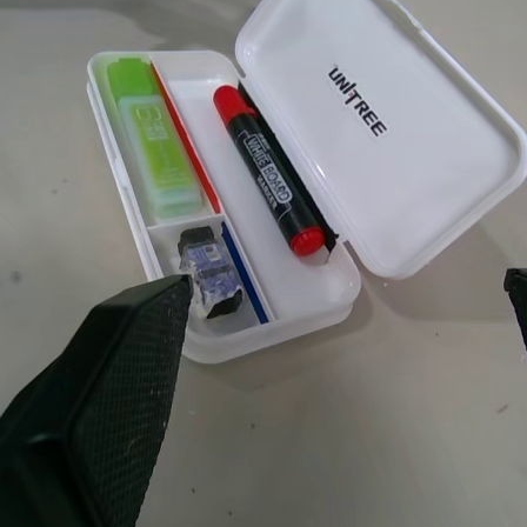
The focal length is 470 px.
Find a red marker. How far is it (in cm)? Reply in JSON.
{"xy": [302, 233], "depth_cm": 21.7}
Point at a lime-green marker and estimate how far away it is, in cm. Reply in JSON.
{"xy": [167, 174], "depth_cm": 22.1}
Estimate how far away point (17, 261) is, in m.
0.201
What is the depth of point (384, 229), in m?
0.216
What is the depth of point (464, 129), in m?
0.194
